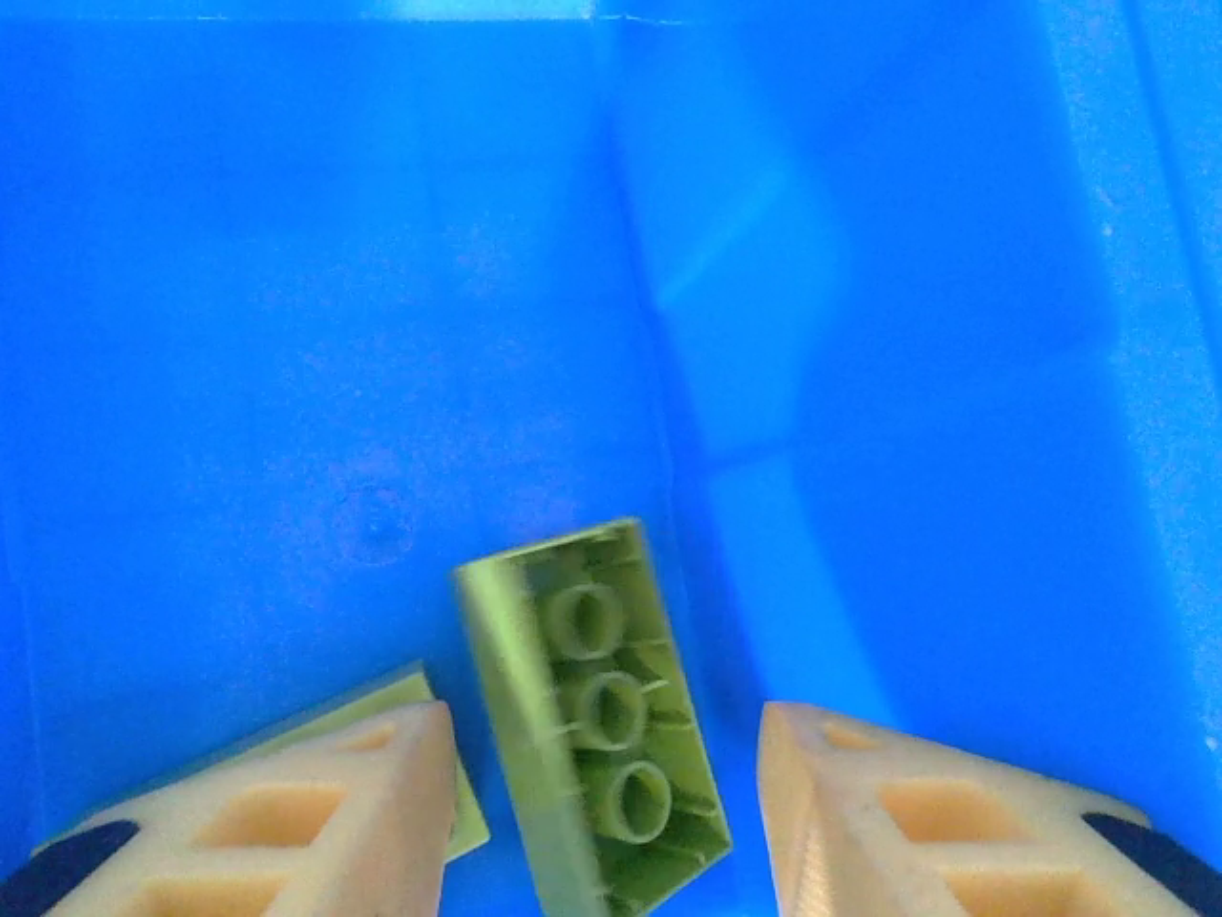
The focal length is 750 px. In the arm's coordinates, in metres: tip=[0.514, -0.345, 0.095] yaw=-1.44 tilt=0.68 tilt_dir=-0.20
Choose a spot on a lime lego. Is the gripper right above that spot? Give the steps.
Lime lego: at (598, 746)
Where the gripper would land: (529, 691)
Offset right in the image: about 0.007 m
Offset up in the image: about -0.006 m
Image right, in the arm's axes = (cos(yaw), sin(yaw)) = (cos(-1.44), sin(-1.44)) = (0.130, -0.991)
Image up, in the arm's axes = (-sin(yaw), cos(yaw)) = (0.991, 0.130)
Move = offset right * image right + offset up * image up = 0.007 * (0.130, -0.991) + (-0.006) * (0.991, 0.130) = (-0.005, -0.008) m
Target = tip + move = (0.514, -0.345) + (-0.005, -0.008) = (0.509, -0.353) m
Distance to move = sqrt((-0.005)^2 + (-0.008)^2) = 0.009 m
Lined up (within 0.02 m)? 0.009 < 0.02, so yes
